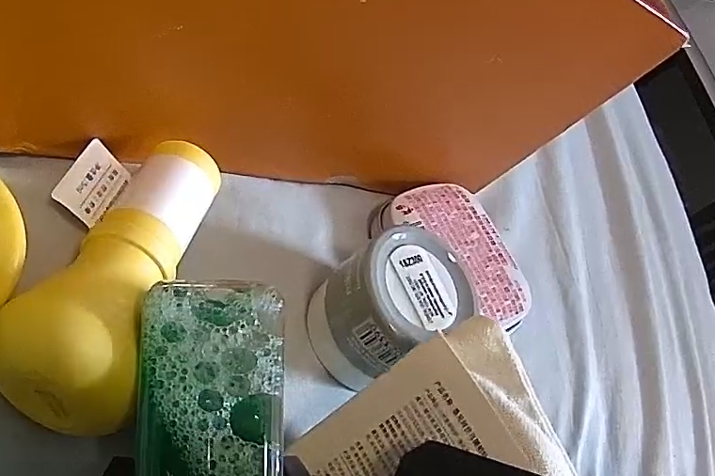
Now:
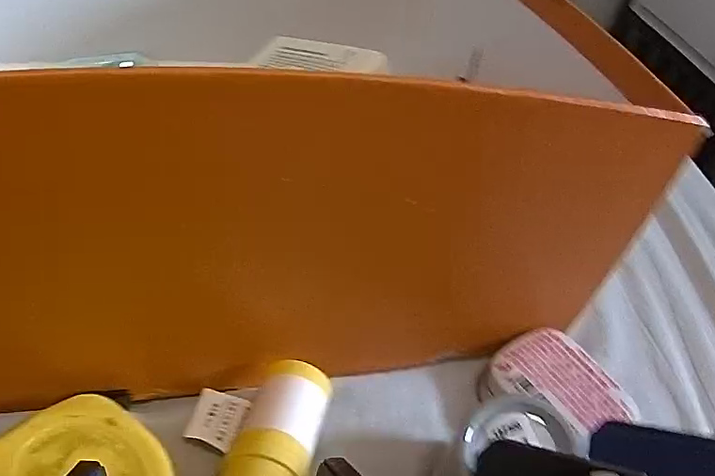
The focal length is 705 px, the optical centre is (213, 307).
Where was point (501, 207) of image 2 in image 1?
[454, 40]
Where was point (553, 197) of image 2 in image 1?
[510, 49]
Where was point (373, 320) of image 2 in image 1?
[279, 120]
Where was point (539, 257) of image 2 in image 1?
[473, 107]
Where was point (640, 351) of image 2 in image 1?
[540, 238]
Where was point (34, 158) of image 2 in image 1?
out of view
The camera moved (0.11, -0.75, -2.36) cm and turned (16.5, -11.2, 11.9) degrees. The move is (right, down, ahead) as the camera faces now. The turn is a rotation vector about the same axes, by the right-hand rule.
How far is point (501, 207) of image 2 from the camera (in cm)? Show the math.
Same point in image 1: (454, 40)
Lens distortion: too large to triangulate
Estimated depth ≈ 19.2 cm
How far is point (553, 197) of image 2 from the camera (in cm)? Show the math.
Same point in image 1: (510, 49)
Lens distortion: too large to triangulate
Estimated depth ≈ 19.5 cm
